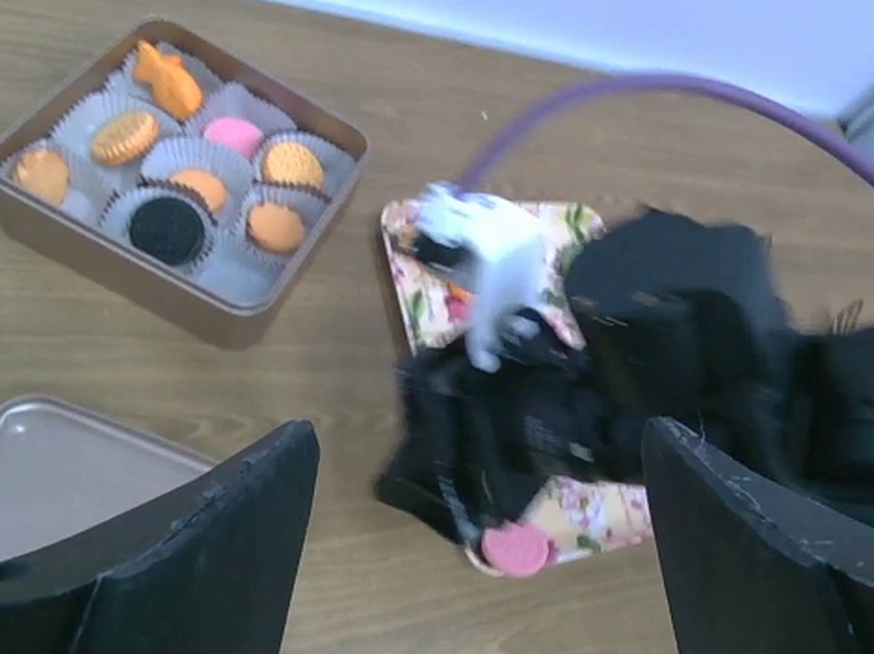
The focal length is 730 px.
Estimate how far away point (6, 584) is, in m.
0.069
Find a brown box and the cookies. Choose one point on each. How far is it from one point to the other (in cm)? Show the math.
Brown box: pixel (108, 270), depth ~ 45.0 cm
Cookies: pixel (168, 227), depth ~ 47.4 cm
Gap across the image ~ 4.1 cm
Depth gap = 47.4 - 45.0 = 2.4 cm
Straight-line distance = sqrt(gap across the image**2 + depth gap**2) = sqrt(4.1**2 + 2.4**2) = 4.8 cm
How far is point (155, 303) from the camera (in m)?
0.462
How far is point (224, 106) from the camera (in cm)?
54.0
